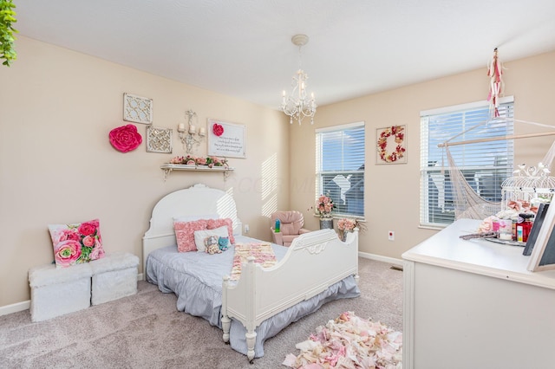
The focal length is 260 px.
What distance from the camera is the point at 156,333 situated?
7.09ft

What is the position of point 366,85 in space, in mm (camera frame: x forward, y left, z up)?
(3730, -1281, 1431)

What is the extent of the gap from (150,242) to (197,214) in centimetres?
70

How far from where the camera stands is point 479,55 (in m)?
2.85

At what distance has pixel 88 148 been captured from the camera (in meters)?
2.90

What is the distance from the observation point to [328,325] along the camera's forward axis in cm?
223

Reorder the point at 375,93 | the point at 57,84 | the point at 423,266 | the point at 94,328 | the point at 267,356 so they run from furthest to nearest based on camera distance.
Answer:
the point at 375,93, the point at 57,84, the point at 94,328, the point at 267,356, the point at 423,266

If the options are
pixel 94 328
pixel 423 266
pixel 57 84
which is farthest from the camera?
pixel 57 84

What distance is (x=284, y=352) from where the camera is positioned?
6.34 feet

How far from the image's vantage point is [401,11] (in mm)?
2117

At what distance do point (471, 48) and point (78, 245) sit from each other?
4537 mm

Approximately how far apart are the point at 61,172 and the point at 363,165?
4055mm

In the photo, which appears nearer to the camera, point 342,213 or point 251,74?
point 251,74

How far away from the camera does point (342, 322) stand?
229 cm

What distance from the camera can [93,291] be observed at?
8.55 ft

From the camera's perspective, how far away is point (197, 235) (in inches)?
126

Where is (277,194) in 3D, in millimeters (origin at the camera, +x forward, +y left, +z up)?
(5043, 8, -194)

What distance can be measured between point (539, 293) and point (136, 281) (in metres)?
3.27

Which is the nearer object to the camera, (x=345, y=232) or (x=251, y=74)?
(x=251, y=74)

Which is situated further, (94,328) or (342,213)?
(342,213)

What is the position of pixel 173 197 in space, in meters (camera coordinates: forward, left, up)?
(3.50, 1.41, -0.17)

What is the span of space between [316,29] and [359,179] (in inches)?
105

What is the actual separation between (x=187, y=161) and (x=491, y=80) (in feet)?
12.3
